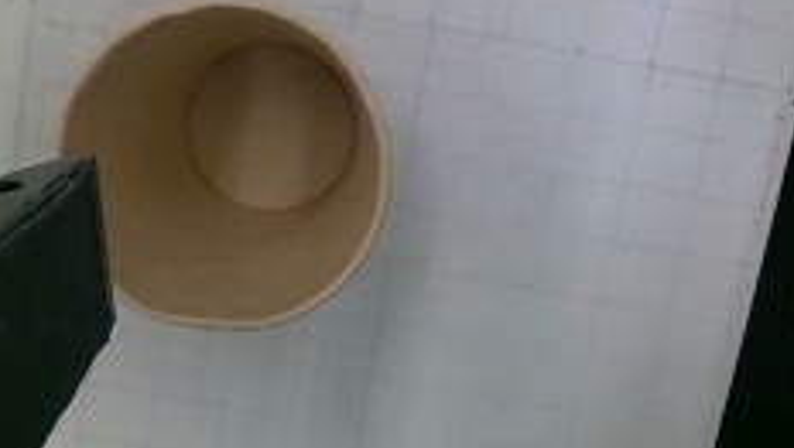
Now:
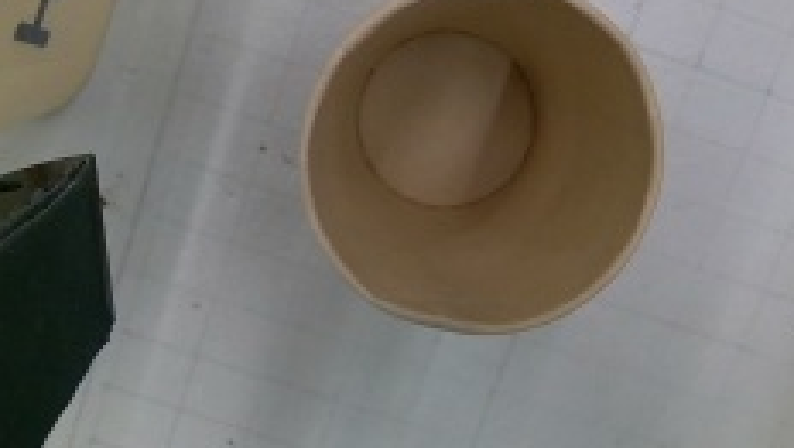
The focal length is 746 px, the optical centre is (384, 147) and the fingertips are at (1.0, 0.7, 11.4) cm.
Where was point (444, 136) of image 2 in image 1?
[272, 144]
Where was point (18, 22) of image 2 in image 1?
out of view
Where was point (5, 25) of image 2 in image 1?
out of view
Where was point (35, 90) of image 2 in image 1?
out of view
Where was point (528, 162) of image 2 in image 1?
[355, 153]
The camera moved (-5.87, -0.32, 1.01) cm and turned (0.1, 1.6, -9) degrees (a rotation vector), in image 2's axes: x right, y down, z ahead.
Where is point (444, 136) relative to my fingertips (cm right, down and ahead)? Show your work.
In image 1: (272, 144)
Lens distortion: small
Without the rotation = (272, 144) rotated by (-0.1, -1.6, 9) degrees = (252, 126)
Disparity in x = 252 - 444 = -192 px
Pixels from centre = 252 - 384 = -132 px
Depth = (focal length * move right - pixels from centre * move ahead) / disparity = (746 * (-5.87) - (-132) * 1.01) / (-192) = (-4379.02 - (-133.32)) / (-192) = -4245.7 / (-192) = 22.1 cm
Right of the camera = (x - centre x) * depth / focal length = (444 - 384) * 22.1 / 746 = 1.8 cm
Down from the camera = (y - centre y) * depth / focal length = (136 - 147) * 22.1 / 746 = -0.3 cm
From the fingertips = (right, down, depth) - fingertips = (1.8, -0.3, 22.1) - (1.0, 0.7, 11.4) = (0.8, -1.0, 10.7) cm
Between the fingers? no
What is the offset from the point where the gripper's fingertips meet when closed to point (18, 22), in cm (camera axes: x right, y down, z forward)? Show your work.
In image 1: out of view, so can't triangulate
Depth by eye ≈ 15.9 cm
Right of the camera = (x - centre x) * depth / focal length = (18 - 384) * 15.9 / 746 = -7.8 cm
Down from the camera = (y - centre y) * depth / focal length = (22 - 147) * 15.9 / 746 = -2.7 cm
From the fingertips = (right, down, depth) - fingertips = (-7.8, -2.7, 15.9) - (1.0, 0.7, 11.4) = (-8.8, -3.4, 4.5) cm
Between the fingers? no
